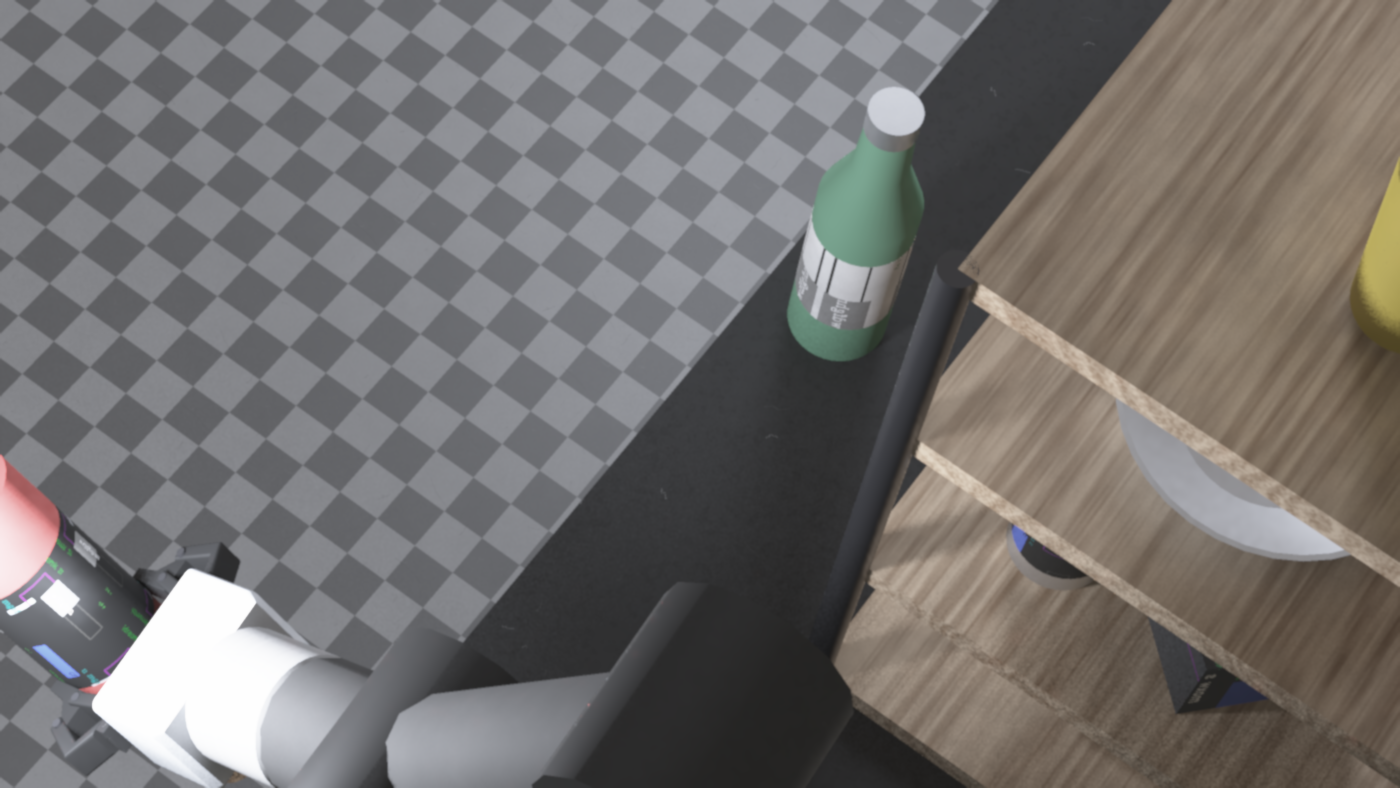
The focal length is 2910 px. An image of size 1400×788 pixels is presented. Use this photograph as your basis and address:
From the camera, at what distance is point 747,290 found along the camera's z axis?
8.495 feet

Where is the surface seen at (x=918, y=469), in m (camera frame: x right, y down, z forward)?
(0.128, 0.044, 1.699)

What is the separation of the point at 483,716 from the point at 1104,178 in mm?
350

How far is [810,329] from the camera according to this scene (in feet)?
5.598

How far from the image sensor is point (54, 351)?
98.38 inches

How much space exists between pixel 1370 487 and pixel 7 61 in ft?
5.677

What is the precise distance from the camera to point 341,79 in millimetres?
2648

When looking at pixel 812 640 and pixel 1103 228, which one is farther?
pixel 812 640

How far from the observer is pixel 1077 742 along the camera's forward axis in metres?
1.615

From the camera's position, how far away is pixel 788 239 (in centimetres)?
261.6

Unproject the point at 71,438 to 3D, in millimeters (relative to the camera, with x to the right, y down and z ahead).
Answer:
(-533, 38, 2464)

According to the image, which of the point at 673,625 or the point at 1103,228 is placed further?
the point at 1103,228

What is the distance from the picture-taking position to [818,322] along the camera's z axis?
1.694 metres

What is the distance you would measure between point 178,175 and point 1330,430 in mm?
1584

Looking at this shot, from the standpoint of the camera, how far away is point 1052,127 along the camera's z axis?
1.814 metres

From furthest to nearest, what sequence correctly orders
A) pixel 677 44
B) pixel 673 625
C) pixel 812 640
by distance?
pixel 677 44, pixel 812 640, pixel 673 625

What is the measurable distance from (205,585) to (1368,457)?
0.531 meters

